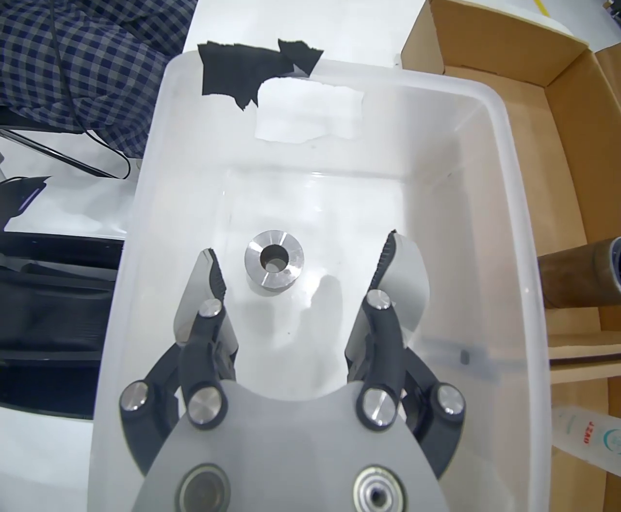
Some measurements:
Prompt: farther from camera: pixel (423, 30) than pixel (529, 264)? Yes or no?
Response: Yes

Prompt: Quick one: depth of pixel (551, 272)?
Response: Approximately 19.1 cm

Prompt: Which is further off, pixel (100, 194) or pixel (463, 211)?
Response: Pixel (100, 194)

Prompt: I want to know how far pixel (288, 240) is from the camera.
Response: Approximately 15.1 cm

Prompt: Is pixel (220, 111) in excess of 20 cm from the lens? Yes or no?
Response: No

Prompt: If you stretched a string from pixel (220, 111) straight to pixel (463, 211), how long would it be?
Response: Approximately 17.7 cm

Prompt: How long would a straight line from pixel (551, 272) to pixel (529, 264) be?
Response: Approximately 14.0 cm

